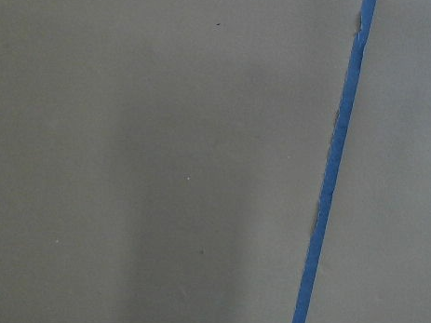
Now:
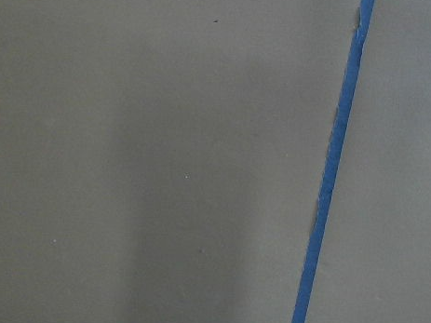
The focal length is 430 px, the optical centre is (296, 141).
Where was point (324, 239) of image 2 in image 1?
[324, 240]
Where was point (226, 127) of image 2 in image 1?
[228, 129]
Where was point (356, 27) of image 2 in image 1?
[357, 30]
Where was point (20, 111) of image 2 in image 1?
[24, 112]
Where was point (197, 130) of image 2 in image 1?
[199, 132]
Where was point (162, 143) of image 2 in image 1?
[164, 145]
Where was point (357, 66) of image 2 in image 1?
[358, 69]
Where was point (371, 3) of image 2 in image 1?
[372, 7]
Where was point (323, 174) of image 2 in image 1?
[324, 176]
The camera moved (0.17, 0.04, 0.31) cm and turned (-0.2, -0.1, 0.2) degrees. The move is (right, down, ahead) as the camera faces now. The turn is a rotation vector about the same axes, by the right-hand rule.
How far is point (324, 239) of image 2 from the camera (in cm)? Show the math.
Match in image 1: (324, 240)
Lens distortion: small
Corrected for the turn = (324, 240) rotated by (0.2, 0.1, -0.2) degrees = (325, 238)
Disparity in x = 325 - 324 = 1 px, too small to triangulate
Estimated depth ≈ 33.5 cm
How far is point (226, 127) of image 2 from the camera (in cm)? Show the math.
Match in image 1: (228, 129)
Lens distortion: small
Corrected for the turn = (228, 129) rotated by (0.2, 0.1, -0.2) degrees = (229, 128)
Disparity in x = 229 - 226 = 3 px, too small to triangulate
Estimated depth ≈ 33.1 cm
